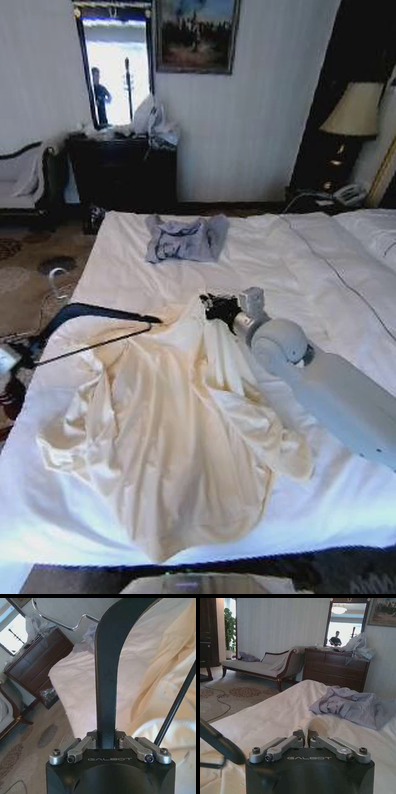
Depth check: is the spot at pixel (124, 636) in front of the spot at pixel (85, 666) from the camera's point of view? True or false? True
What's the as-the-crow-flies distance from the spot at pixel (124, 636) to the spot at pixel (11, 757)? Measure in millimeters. Around 2597 millimetres
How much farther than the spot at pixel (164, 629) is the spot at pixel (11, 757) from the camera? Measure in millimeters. Around 1630 millimetres
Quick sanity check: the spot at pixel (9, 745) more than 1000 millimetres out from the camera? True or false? True
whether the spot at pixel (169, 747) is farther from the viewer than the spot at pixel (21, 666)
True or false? False
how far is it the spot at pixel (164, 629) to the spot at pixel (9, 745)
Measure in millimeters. Around 2856 millimetres
